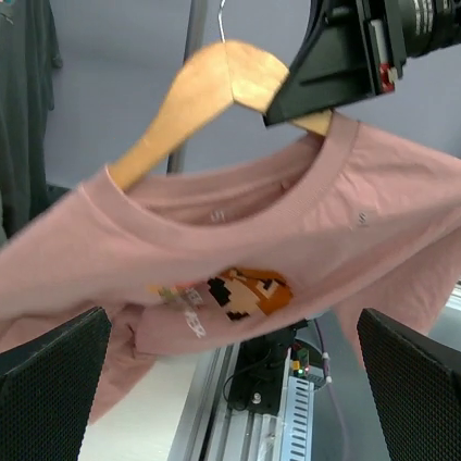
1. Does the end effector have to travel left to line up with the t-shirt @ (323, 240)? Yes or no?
no
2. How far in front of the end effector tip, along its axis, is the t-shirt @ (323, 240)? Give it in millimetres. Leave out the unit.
157
